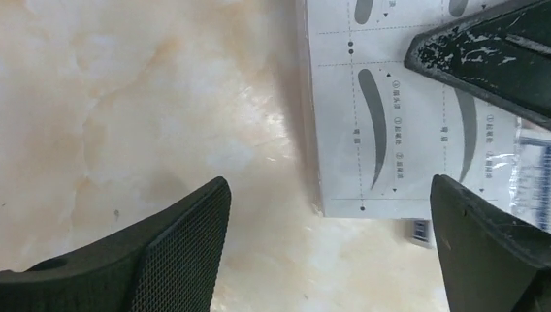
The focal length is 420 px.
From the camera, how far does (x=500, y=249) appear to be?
85mm

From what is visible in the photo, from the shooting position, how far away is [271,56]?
0.621 feet

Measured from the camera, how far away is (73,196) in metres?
0.169

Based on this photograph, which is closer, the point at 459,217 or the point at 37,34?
the point at 459,217

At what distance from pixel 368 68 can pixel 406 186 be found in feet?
0.177

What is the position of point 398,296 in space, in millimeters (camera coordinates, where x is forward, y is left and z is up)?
(215, -64, -73)

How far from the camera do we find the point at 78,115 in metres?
0.168

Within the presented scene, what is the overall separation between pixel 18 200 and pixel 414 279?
181mm

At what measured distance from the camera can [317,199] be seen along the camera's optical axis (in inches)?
7.69

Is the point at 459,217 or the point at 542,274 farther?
the point at 459,217

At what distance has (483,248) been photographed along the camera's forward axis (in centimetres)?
9.4

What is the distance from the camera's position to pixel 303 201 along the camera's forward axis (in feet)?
0.646

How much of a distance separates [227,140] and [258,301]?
73 millimetres

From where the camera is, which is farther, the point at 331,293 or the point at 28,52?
the point at 331,293

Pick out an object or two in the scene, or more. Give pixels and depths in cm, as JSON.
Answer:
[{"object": "white false-eyelash card", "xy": [403, 42], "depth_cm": 15.7}]

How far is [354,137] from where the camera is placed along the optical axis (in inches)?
6.93

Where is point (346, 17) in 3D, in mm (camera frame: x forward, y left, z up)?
(161, -28, 55)

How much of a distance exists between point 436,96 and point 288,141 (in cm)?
6.9
